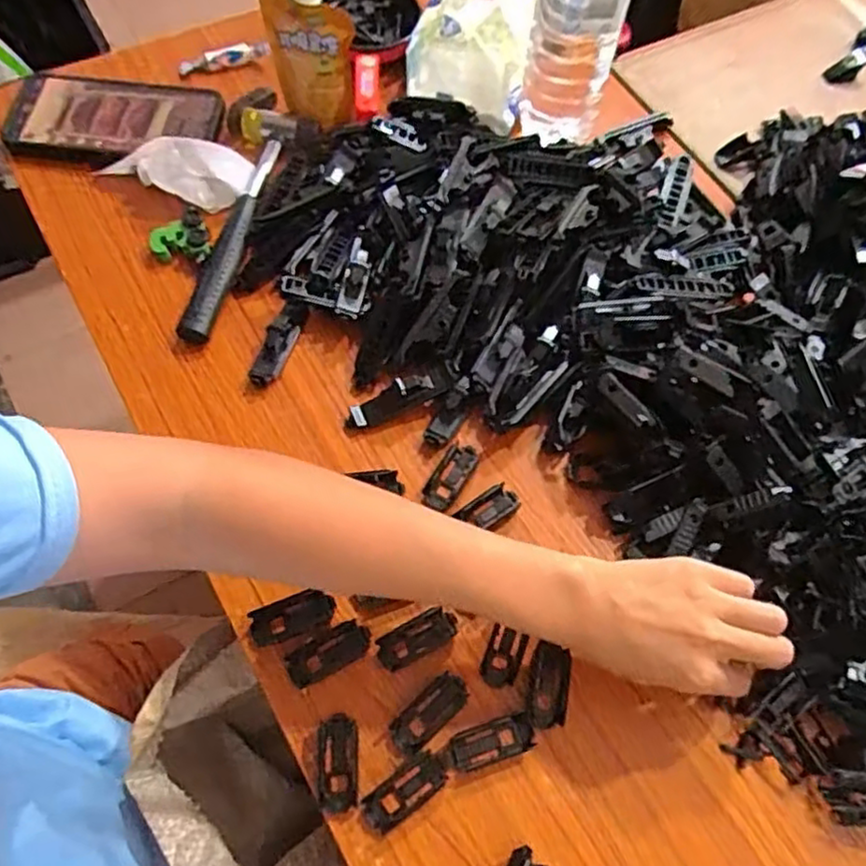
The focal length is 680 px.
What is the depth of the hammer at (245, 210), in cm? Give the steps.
Opposite edges: (293, 118), (177, 338)
Physical size across the line of sight ~ 18.6 cm
Size in pixels = sqrt((293 - 177)**2 + (338 - 118)**2) = 249 px
Distance from the camera = focal length * physical size / size in pixels = 680 * 18.6 / 249 = 50.8 cm
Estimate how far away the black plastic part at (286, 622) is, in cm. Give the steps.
Opposite edges: (248, 635), (335, 604)
Physical size across the line of sight ~ 5.5 cm
Size in pixels = sqrt((335 - 248)**2 + (635 - 604)**2) = 92 px
Distance from the camera = focal length * physical size / size in pixels = 680 * 5.5 / 92 = 40.7 cm
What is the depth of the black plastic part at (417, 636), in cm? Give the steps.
Opposite edges: (379, 662), (455, 617)
Physical size across the line of sight ~ 5.3 cm
Size in pixels = sqrt((455 - 379)**2 + (662 - 617)**2) = 88 px
Distance from the camera = focal length * physical size / size in pixels = 680 * 5.3 / 88 = 41.0 cm
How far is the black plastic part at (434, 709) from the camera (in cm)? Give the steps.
Opposite edges: (462, 678), (394, 748)
Physical size across the line of sight ~ 5.6 cm
Size in pixels = sqrt((462 - 394)**2 + (748 - 678)**2) = 98 px
Distance from the camera = focal length * physical size / size in pixels = 680 * 5.6 / 98 = 38.9 cm
